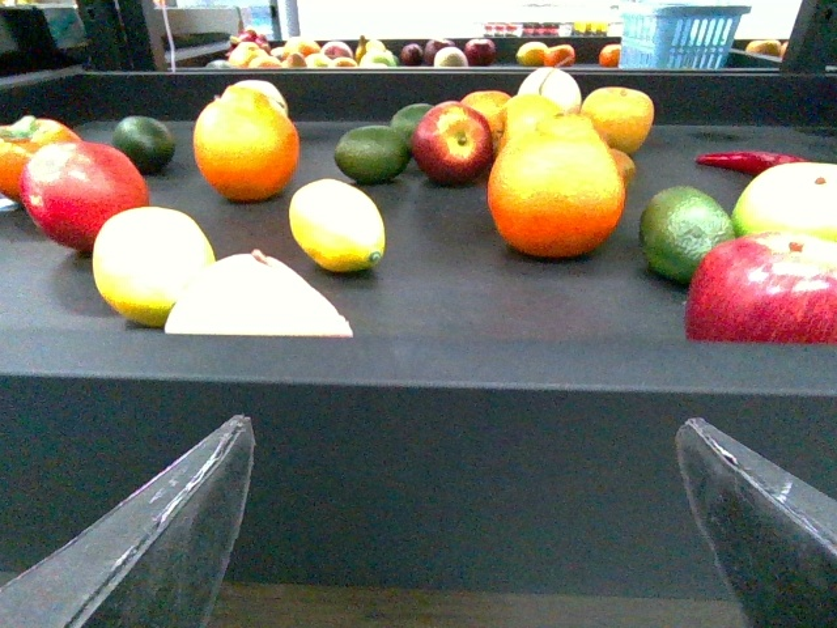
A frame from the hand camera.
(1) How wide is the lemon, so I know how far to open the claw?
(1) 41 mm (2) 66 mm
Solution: (2) 66 mm
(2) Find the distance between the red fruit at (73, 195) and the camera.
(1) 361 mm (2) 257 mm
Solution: (1) 361 mm
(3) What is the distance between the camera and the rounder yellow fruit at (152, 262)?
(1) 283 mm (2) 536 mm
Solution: (1) 283 mm
